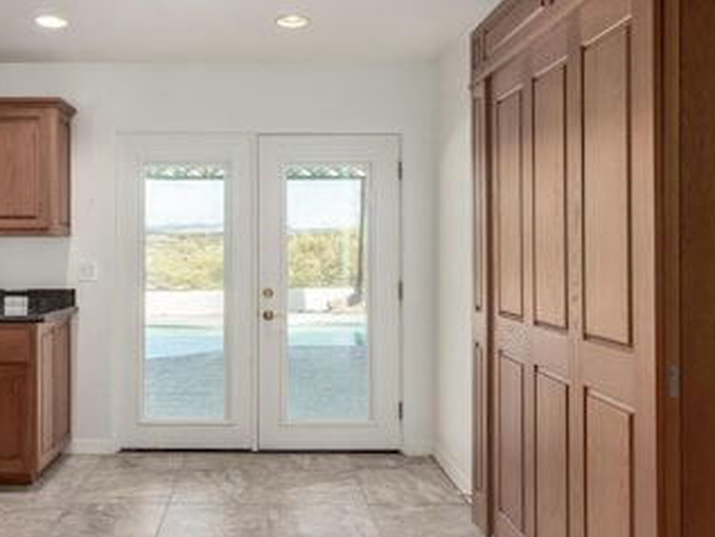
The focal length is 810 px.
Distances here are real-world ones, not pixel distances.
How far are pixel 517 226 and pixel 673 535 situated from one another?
54.8 inches

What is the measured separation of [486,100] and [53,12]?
2.13 metres

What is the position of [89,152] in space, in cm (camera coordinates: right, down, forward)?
(-171, -74, 494)

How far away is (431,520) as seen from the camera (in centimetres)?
401

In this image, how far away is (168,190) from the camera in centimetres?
505

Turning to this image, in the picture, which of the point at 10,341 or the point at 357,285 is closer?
the point at 10,341

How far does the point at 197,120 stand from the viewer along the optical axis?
16.5 ft

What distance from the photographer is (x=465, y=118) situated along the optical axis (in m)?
4.40

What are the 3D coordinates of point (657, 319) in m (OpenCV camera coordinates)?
(0.76, 0.13, 2.20)

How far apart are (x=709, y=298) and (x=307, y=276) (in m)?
3.19

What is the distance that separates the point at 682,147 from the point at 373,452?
3474 mm

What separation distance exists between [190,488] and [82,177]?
2042 millimetres

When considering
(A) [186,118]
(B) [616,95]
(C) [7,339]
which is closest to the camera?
(B) [616,95]

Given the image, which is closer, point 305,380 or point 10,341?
point 10,341

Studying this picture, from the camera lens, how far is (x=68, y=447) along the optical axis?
500 centimetres

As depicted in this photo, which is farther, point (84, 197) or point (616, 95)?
point (84, 197)

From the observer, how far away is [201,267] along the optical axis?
16.7ft

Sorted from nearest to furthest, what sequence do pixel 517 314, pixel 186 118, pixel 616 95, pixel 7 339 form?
pixel 616 95, pixel 517 314, pixel 7 339, pixel 186 118

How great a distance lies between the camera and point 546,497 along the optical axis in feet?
10.0

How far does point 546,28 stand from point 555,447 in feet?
4.84

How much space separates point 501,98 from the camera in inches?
138

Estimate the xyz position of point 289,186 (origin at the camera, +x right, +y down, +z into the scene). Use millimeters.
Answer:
(-440, -528, 5113)

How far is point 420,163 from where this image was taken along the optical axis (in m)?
5.17
